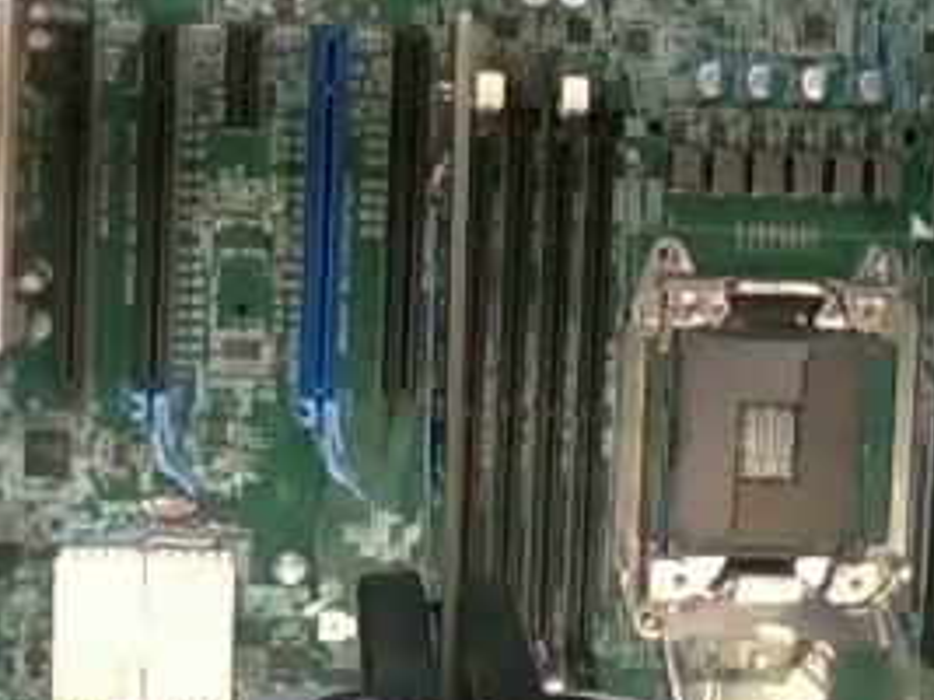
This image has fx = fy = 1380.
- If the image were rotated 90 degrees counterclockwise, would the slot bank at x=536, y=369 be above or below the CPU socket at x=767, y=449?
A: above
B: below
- B
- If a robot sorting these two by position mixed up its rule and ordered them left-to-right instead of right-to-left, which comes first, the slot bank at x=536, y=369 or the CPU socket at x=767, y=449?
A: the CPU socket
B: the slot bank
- B
